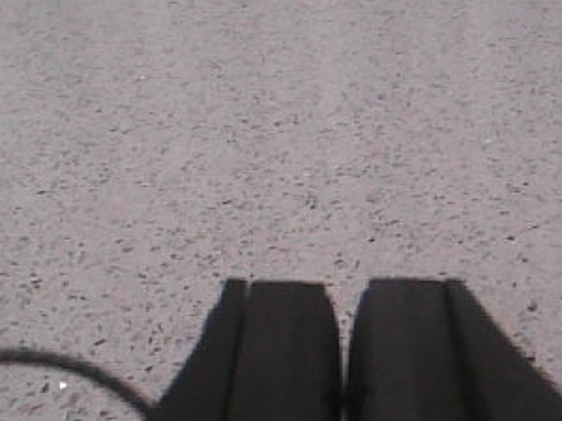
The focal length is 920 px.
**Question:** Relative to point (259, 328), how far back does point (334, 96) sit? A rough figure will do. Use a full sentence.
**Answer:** The offset in depth of point (334, 96) relative to point (259, 328) is 27cm.

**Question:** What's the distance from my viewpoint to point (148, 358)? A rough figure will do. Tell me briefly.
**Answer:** The distance from the camera to point (148, 358) is 24cm.

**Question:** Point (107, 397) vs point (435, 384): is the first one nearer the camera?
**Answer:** No.

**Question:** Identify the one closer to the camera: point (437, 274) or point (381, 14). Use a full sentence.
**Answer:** Weighing point (437, 274) against point (381, 14) for camera distance, the nearer is point (437, 274).

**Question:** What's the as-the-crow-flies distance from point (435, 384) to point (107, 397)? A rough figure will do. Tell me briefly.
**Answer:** Point (107, 397) lies at a distance from point (435, 384) of about 15cm.

